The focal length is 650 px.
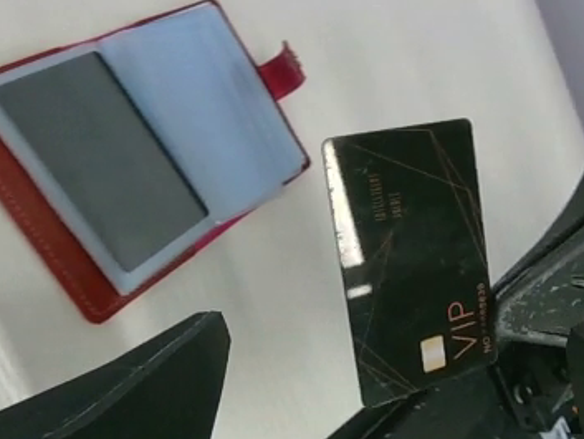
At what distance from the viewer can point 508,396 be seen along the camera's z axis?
0.436 meters

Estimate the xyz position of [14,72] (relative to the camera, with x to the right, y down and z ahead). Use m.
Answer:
(-0.106, -0.057, 0.270)

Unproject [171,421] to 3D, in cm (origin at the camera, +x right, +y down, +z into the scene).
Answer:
(-2.1, 3.6, 11.7)

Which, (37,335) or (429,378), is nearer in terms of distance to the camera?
(429,378)

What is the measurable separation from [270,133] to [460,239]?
167 mm

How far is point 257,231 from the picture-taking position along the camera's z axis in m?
0.339

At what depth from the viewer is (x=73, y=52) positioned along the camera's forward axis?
11.42 inches

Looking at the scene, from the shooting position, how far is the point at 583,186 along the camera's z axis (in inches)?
9.95

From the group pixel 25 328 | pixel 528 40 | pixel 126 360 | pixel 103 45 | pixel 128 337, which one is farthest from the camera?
pixel 528 40

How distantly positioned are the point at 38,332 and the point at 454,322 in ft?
0.510

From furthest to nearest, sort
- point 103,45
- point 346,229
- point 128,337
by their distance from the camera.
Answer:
point 103,45
point 128,337
point 346,229

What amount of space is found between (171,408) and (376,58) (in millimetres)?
372

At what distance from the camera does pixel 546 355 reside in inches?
18.56

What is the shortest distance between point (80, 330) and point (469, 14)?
1.467ft

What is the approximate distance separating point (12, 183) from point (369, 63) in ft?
0.848

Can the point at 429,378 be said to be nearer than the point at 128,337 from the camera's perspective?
Yes

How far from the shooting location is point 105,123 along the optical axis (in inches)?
11.33

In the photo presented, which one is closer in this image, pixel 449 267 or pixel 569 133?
pixel 449 267

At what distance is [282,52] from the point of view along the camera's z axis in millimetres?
357

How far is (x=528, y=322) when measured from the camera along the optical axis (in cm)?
21.4

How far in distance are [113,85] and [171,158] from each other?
0.039m

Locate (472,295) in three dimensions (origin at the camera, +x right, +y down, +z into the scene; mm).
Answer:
(60, 25, 208)

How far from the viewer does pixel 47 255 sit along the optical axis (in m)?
0.263
